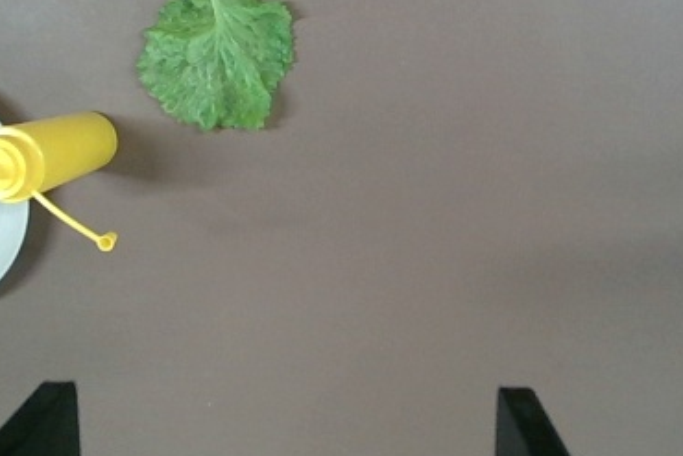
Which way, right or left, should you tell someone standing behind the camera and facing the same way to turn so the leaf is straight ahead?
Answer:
left
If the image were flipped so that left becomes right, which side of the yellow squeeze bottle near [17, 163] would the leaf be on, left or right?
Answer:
left
